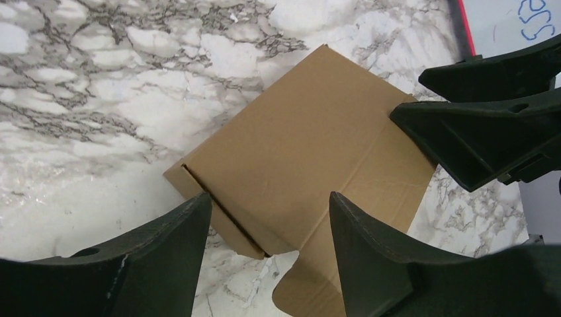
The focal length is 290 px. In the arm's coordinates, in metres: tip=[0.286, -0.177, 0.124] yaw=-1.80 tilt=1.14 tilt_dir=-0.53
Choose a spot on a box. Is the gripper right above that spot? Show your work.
Box: at (312, 142)
Going straight down, the gripper lands at: (240, 200)
Error right in the image ~ 0.051 m
Error up in the image ~ 0.043 m
Image right, in the arm's axes = (cos(yaw), sin(yaw)) = (cos(-1.80), sin(-1.80)) = (-0.227, -0.974)
Image up, in the arm's axes = (-sin(yaw), cos(yaw)) = (0.974, -0.227)
Move = error right * image right + error up * image up = 0.051 * (-0.227, -0.974) + 0.043 * (0.974, -0.227) = (0.030, -0.059) m
New position = tip + move = (0.286, -0.177) + (0.030, -0.059) = (0.316, -0.236) m
Distance to move = sqrt(0.030**2 + (-0.059)**2) = 0.066 m
Lined up (within 0.02 m)? 0.066 >= 0.02, so no
